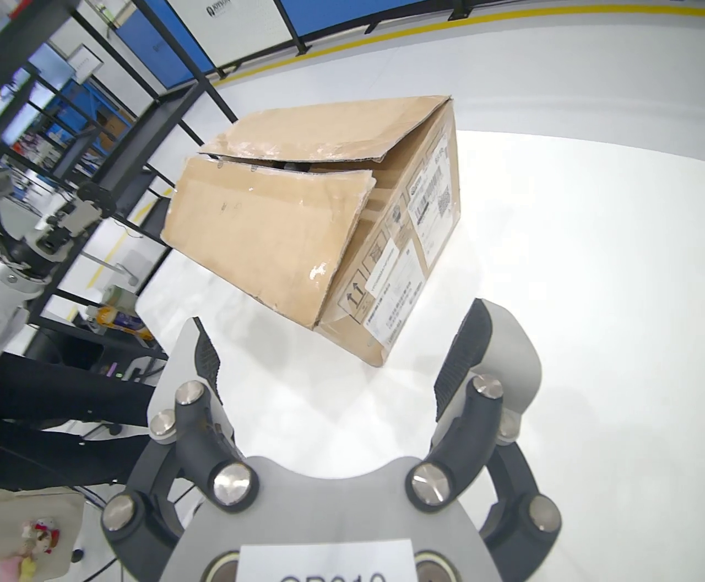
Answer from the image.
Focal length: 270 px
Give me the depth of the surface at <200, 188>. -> About 12.9 inches.
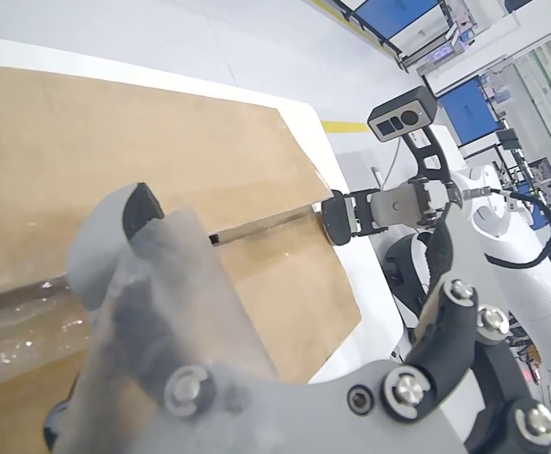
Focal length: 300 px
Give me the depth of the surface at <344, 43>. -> About 112.0 inches.
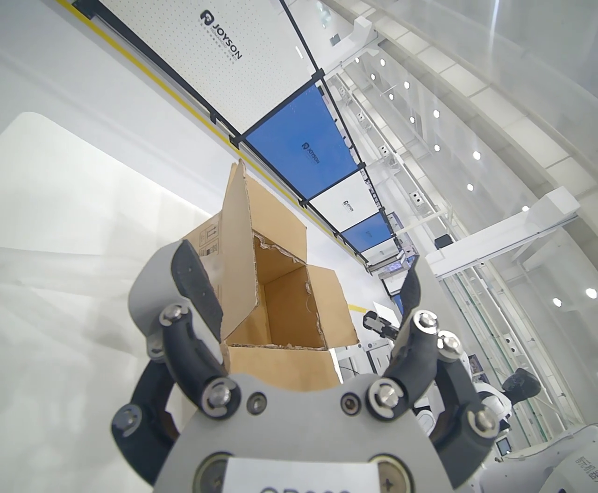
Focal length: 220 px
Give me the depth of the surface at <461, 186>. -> About 235.1 inches.
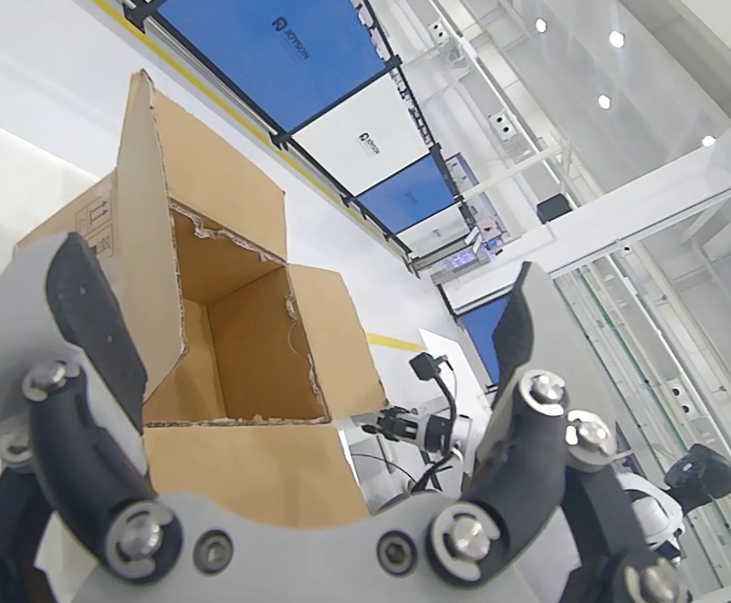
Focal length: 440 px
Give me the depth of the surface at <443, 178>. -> About 182.7 inches.
